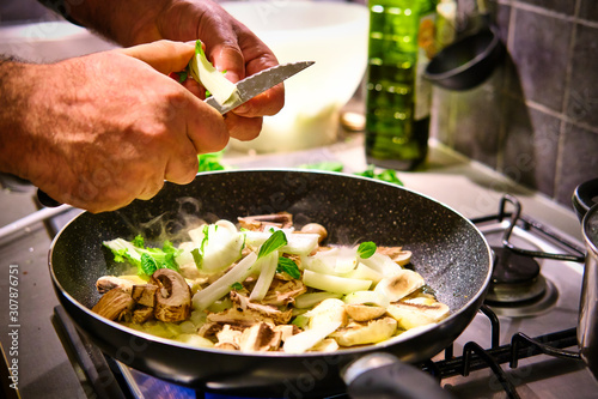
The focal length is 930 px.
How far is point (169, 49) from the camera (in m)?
0.575
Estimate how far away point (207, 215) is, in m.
0.688
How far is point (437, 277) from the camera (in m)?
0.612
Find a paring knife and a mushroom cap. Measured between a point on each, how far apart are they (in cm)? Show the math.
Paring knife: at (240, 97), depth: about 57.2 cm
Mushroom cap: at (171, 296), depth: about 55.4 cm
Difference in the image plane: about 12.6 cm
Depth difference = 57.2 - 55.4 = 1.8 cm
Distance = sqrt(difference in the image plane^2 + depth difference^2) = sqrt(12.6^2 + 1.8^2) = 12.7 cm
